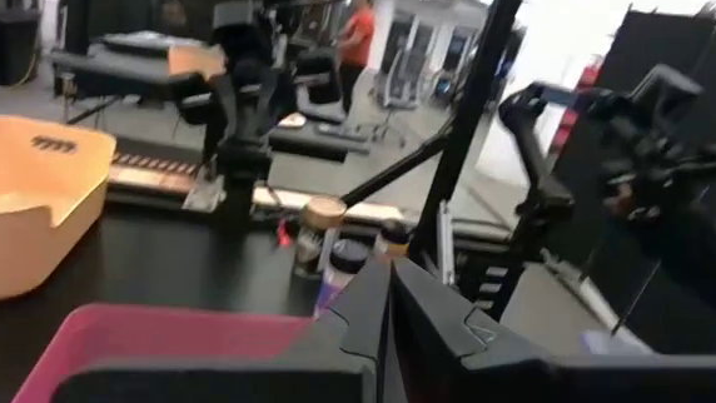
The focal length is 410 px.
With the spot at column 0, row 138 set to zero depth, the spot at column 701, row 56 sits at 1.59 m.
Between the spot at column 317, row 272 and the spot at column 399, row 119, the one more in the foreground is the spot at column 317, row 272.
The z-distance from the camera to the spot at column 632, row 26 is 2.63 m.
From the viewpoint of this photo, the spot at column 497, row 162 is 4.08 m away.
